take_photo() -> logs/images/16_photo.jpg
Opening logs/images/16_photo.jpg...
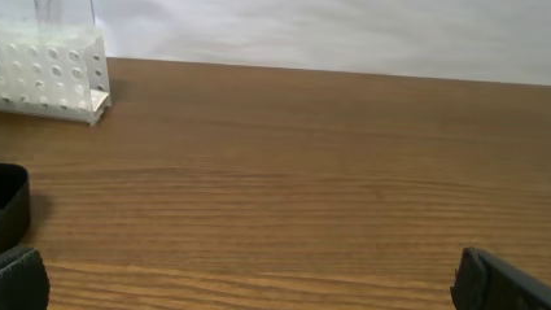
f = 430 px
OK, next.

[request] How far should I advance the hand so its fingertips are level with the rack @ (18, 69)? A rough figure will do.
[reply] 35 centimetres.
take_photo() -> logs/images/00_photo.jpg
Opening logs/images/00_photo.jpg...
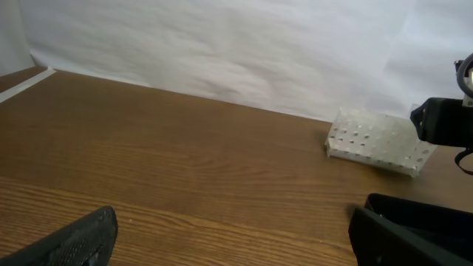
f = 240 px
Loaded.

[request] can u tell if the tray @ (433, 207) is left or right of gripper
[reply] Right.
